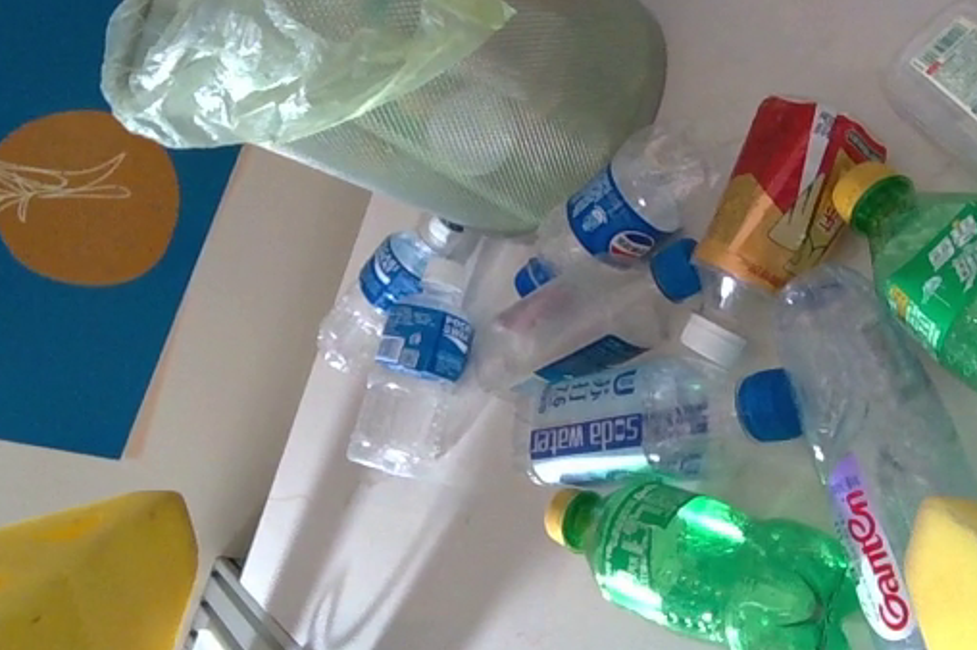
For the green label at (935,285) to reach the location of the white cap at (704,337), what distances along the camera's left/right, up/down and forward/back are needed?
6.6 cm to the left / 2.9 cm down / 9.4 cm forward
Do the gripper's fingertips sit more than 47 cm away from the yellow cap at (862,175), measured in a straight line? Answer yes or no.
no
